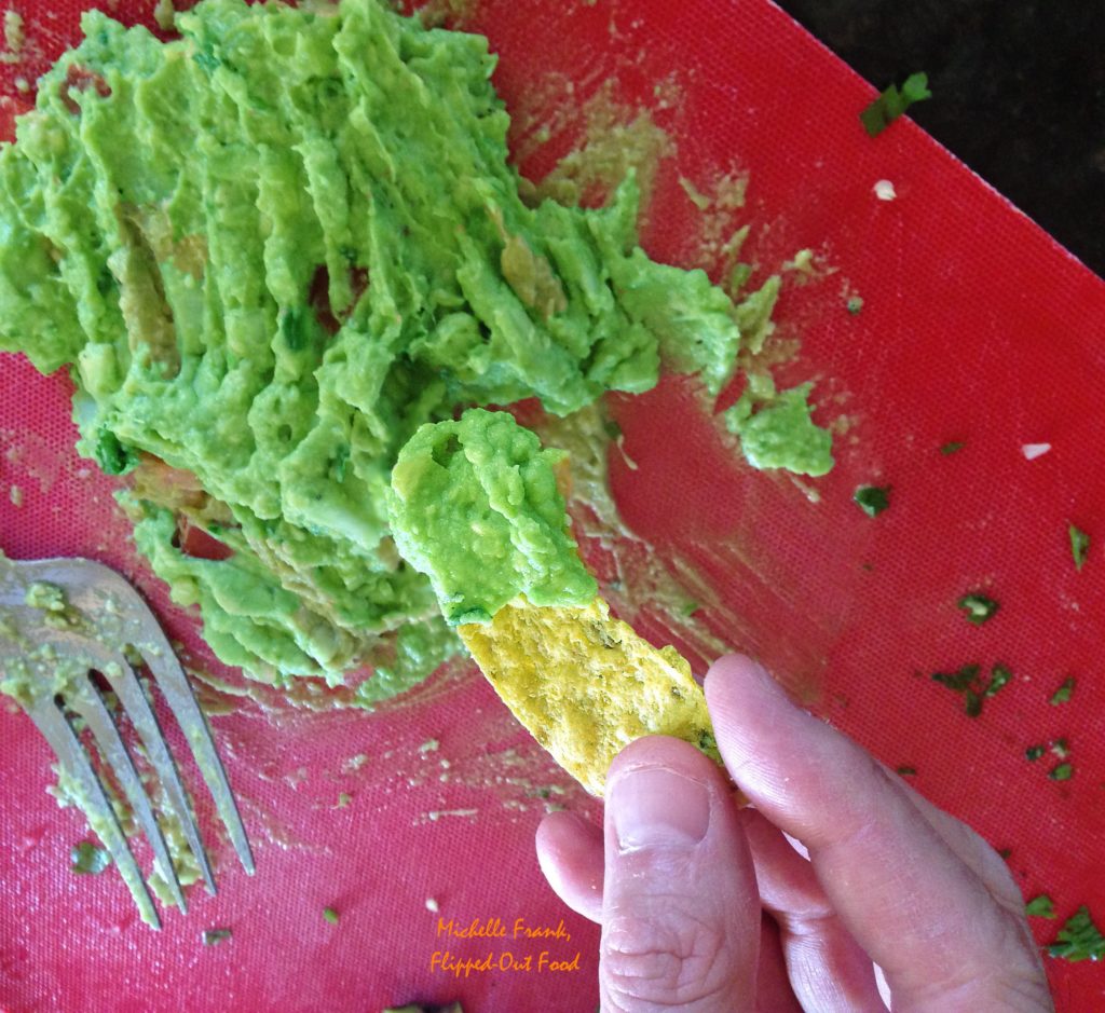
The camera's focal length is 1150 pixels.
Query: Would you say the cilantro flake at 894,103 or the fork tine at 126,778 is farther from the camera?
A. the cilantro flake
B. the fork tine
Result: B
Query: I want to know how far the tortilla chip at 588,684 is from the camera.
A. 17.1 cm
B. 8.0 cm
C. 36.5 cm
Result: A
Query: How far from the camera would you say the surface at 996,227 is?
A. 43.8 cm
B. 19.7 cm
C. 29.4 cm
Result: B
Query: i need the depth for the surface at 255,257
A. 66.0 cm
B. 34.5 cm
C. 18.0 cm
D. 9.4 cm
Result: C
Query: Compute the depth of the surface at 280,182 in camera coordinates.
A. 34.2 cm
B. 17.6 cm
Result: B
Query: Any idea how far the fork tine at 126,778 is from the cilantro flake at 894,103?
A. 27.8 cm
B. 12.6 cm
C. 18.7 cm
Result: C
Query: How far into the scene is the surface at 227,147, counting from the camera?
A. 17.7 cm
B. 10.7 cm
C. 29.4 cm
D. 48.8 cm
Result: A
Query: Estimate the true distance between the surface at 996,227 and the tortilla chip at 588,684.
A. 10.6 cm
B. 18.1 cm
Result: A
